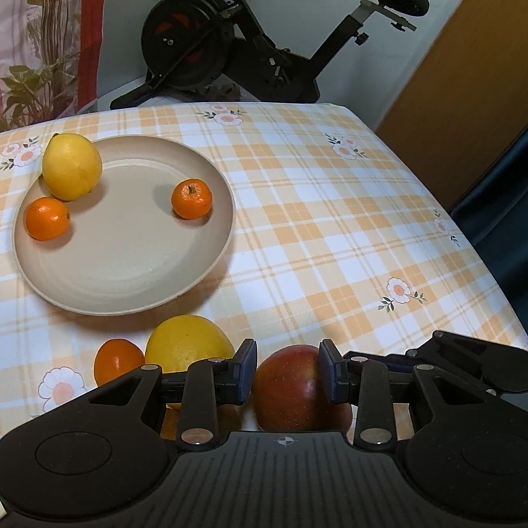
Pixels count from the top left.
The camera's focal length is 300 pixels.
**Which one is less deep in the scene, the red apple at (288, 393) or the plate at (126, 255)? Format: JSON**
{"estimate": "red apple"}

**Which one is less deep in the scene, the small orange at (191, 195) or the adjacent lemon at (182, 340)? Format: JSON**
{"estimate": "adjacent lemon"}

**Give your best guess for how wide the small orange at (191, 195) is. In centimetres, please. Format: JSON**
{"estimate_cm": 3.5}

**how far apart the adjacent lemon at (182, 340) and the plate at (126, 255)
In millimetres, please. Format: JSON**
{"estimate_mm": 109}

